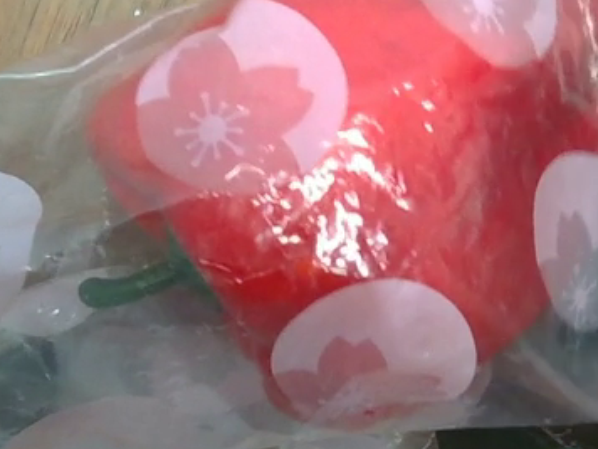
The camera sees point <94, 64> at a depth of 5.4 in.
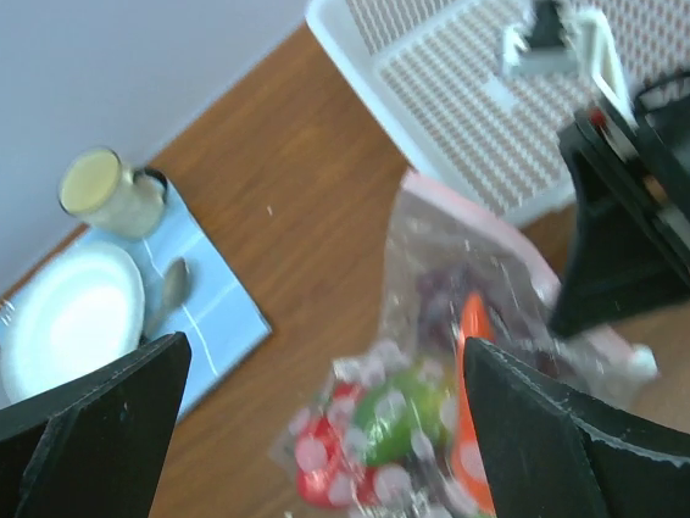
The camera sees point <322, 77> at a depth of 23.9 in.
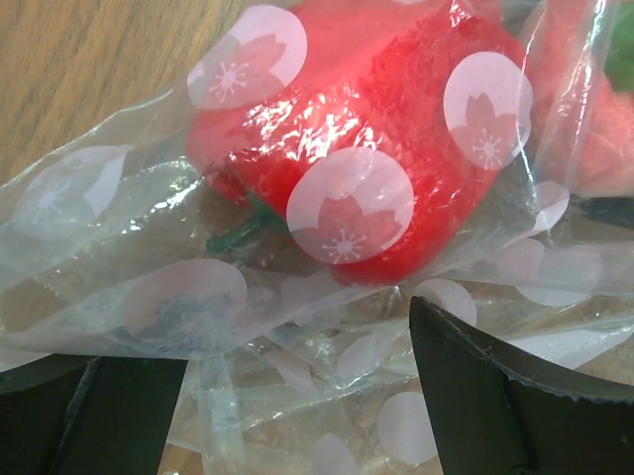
The camera sees point <308, 163> at a depth of 3.8 in.
